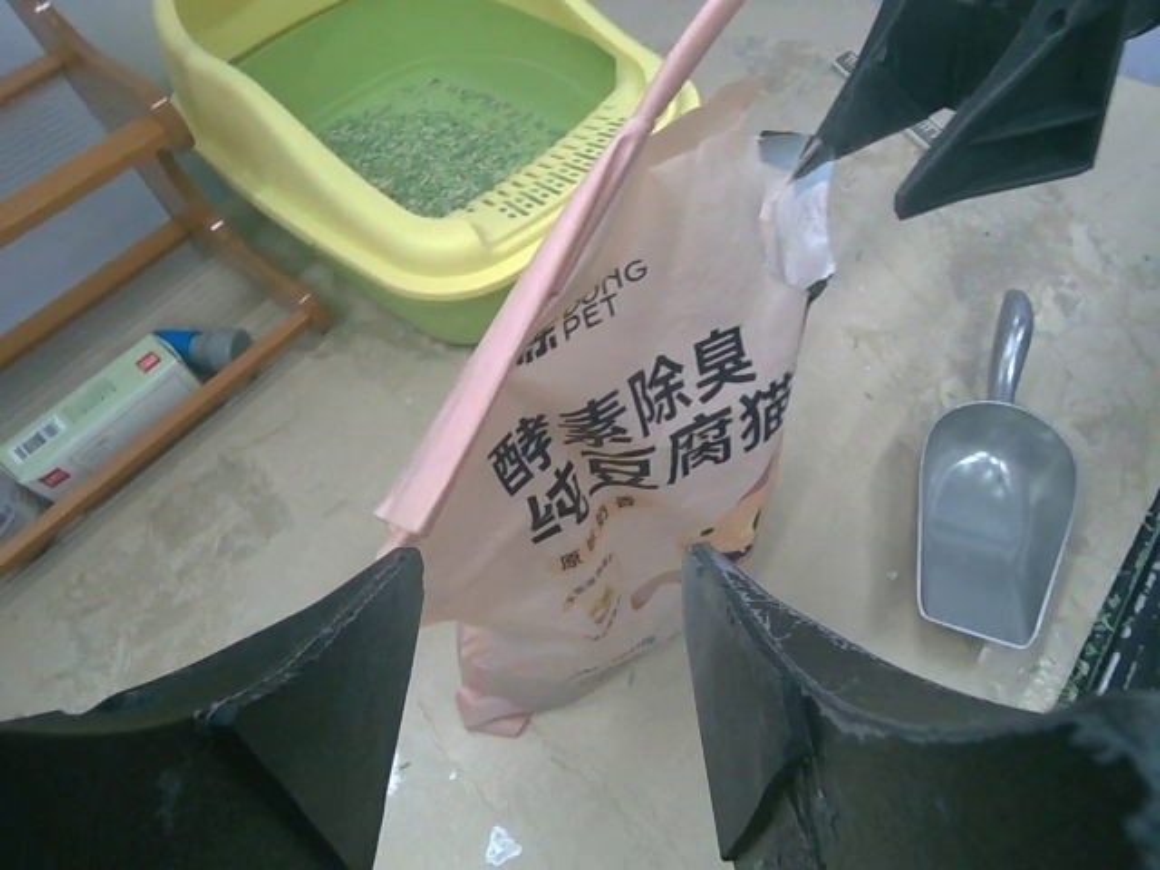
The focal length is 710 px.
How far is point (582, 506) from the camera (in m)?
0.249
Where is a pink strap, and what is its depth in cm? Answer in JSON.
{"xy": [412, 506], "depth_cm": 15.9}
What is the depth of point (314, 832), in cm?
8.5
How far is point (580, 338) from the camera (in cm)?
21.0
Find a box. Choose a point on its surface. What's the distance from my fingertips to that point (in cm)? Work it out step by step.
Where the fingertips would meet: pixel (550, 559), depth ~ 14.8 cm
Box: pixel (147, 381), depth ~ 43.6 cm
Ahead = object depth - fingertip depth = 43.6 - 14.8 = 28.8 cm
Right of the fingertips ~ -26.7 cm
Down from the fingertips ~ -6.2 cm
Distance = sqrt(ahead**2 + right**2 + down**2) = sqrt(28.8**2 + (-26.7)**2 + (-6.2)**2) = 39.8 cm
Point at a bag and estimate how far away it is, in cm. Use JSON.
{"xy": [606, 443], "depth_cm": 23.5}
